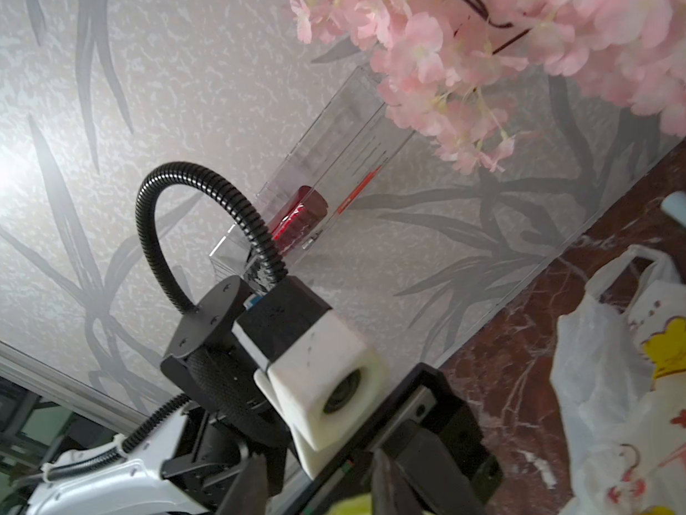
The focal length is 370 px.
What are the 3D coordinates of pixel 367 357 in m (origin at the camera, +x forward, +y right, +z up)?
(0.128, 0.008, -0.032)

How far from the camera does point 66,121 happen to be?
495 mm

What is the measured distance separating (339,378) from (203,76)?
0.497 metres

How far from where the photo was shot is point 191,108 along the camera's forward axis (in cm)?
50.9

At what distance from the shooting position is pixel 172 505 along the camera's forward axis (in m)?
0.262

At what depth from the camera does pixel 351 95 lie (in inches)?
20.63

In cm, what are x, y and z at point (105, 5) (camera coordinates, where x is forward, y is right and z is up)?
(44.8, -29.8, 29.4)

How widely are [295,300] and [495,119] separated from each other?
0.215 meters

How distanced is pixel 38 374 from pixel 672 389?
2.880 feet

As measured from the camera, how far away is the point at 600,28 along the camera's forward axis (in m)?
0.210

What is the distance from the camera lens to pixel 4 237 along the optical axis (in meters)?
0.548

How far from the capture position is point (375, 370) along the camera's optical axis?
13.7 cm

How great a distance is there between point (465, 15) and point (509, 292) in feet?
1.762

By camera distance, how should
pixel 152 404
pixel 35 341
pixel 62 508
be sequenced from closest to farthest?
pixel 62 508 → pixel 35 341 → pixel 152 404

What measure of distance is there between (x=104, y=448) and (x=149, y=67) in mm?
431

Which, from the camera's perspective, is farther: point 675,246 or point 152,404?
point 152,404

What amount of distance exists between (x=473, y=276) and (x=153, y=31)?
0.597 metres

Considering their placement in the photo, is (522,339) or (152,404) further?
(152,404)

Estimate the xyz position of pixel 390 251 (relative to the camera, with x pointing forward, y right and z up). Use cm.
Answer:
(64.0, 7.7, 0.9)

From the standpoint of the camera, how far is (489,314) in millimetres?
643

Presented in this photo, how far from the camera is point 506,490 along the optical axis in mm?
460

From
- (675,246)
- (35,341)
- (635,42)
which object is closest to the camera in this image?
(635,42)

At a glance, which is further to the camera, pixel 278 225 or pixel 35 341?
pixel 35 341
